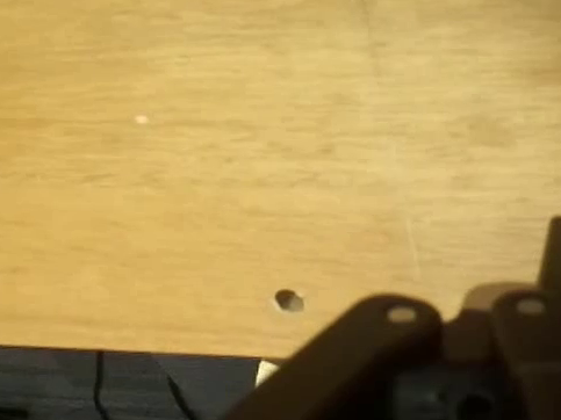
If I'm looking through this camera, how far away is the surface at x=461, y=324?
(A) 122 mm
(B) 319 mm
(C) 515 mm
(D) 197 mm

A

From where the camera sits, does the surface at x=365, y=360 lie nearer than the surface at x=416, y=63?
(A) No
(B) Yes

B

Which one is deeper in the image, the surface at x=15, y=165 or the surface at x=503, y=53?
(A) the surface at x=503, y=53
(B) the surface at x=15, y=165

B

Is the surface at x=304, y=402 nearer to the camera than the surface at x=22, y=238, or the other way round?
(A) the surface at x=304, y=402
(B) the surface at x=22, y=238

A

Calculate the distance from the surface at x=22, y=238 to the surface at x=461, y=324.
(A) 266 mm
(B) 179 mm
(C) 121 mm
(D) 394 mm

B

